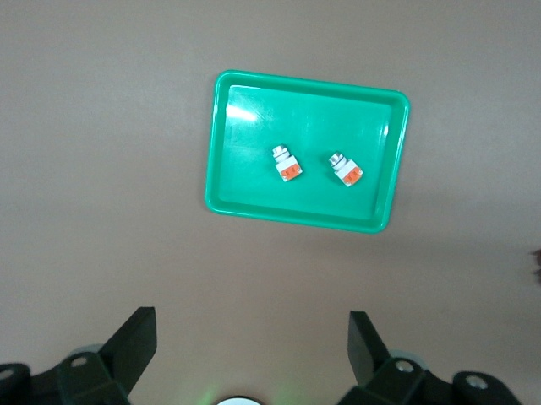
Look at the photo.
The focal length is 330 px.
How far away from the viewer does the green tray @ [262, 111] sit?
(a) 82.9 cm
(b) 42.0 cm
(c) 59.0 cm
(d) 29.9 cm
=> c
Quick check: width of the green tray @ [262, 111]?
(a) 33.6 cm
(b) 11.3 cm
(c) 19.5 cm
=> a
